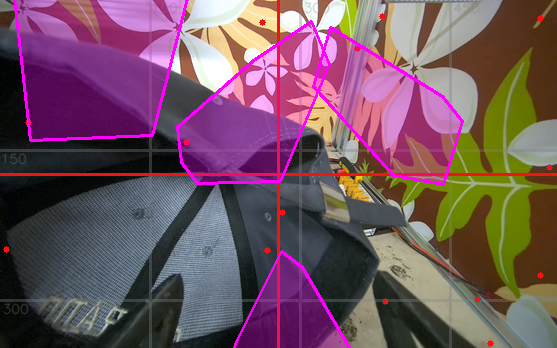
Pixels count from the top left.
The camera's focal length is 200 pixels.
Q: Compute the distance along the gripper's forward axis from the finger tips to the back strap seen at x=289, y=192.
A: Around 0.6 inches to go.
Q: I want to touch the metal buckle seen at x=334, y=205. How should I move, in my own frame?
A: That's 1.2 inches to the right, 1.1 inches up and 0.9 inches forward.
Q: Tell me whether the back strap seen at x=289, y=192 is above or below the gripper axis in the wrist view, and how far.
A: Go 1.6 inches up.
